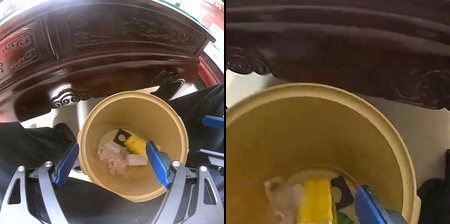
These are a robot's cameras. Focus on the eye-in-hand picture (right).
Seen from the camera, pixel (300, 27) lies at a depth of 26.0 cm.
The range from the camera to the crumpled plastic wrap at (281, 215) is 41.6 cm.
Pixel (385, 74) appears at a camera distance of 27.6 cm.
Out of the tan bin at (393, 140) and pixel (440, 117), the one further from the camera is pixel (440, 117).
